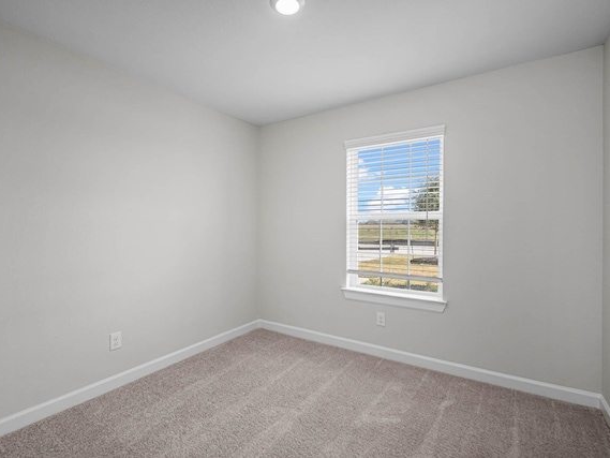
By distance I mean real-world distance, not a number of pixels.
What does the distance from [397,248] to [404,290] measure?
0.39 meters

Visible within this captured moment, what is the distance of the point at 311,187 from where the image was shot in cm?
352

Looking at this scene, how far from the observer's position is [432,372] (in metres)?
2.78

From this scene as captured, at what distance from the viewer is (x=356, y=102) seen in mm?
3199

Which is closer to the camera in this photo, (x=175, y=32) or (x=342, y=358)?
(x=175, y=32)

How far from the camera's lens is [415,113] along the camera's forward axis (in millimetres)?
2902

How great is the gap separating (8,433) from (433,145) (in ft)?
11.9

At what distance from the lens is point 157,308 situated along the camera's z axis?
9.16ft

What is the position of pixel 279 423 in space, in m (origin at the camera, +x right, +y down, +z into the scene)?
(-0.16, 1.23, 2.06)

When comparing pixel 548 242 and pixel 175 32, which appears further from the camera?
pixel 548 242

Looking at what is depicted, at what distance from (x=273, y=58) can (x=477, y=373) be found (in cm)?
289

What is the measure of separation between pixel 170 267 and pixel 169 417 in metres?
1.25

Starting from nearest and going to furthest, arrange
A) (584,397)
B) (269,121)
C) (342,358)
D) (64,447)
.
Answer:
(64,447), (584,397), (342,358), (269,121)

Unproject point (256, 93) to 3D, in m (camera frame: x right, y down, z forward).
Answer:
(-0.44, -1.24, 2.96)

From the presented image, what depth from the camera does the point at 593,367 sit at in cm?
227

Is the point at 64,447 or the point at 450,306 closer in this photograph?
the point at 64,447

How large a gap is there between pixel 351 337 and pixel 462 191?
172cm

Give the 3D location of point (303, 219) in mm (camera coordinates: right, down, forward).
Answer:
(-14, -106, 3583)

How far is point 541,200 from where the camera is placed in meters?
2.41

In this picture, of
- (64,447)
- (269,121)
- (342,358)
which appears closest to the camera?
(64,447)

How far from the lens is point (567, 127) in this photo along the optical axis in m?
2.33

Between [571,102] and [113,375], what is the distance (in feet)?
12.8

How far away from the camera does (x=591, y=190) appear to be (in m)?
2.26
